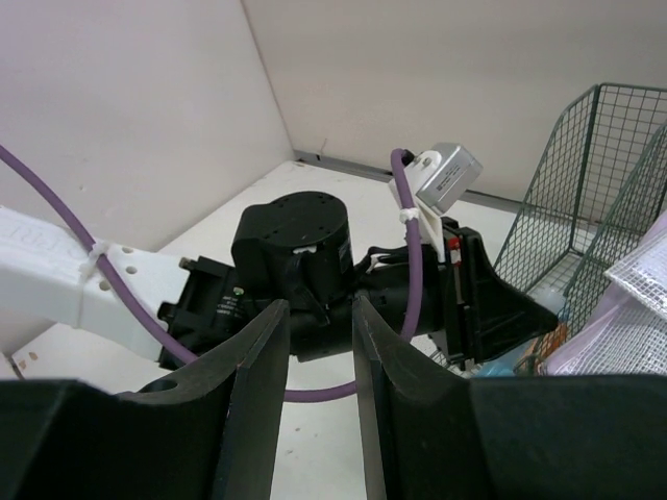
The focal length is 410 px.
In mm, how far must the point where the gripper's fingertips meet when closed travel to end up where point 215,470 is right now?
89

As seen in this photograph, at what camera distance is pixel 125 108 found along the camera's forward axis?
0.745m

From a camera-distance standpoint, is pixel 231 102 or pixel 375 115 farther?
pixel 231 102

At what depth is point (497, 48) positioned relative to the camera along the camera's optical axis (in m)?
0.593

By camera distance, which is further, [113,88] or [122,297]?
[113,88]

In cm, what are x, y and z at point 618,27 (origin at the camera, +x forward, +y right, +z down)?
(49.1, 34.1, -27.2)

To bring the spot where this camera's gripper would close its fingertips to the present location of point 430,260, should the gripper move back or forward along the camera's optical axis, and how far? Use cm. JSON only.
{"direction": "forward", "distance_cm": 12.7}

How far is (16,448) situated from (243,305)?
262 millimetres

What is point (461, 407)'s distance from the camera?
3.4 cm

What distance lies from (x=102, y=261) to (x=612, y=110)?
2.053 ft

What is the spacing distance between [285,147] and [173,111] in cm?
29.9

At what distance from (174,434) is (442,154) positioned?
0.800 feet

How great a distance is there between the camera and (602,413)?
0.032 metres

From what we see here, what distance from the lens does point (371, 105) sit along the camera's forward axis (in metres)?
0.807

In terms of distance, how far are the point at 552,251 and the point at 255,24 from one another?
2.402ft

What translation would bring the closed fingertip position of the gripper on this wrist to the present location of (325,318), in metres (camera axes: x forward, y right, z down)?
(0.119, -0.001, 0.023)

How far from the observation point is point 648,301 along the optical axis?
0.715ft

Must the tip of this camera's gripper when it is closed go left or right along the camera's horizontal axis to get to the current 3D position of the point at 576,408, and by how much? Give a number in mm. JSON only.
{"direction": "right", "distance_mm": 24}

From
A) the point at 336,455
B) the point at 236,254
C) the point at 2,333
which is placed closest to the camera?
the point at 236,254

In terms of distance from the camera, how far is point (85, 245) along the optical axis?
270mm

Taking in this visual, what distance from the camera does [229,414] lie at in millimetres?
69

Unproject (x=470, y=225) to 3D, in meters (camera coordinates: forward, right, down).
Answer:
(0.689, 0.226, -0.046)

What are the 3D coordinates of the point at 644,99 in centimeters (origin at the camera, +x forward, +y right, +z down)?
(51.7, 39.2, -19.5)

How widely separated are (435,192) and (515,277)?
1.250ft

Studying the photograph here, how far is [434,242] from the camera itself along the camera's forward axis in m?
0.270

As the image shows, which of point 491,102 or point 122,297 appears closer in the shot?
point 122,297

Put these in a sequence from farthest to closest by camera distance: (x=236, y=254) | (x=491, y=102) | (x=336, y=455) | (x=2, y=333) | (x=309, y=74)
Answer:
(x=309, y=74), (x=2, y=333), (x=491, y=102), (x=336, y=455), (x=236, y=254)
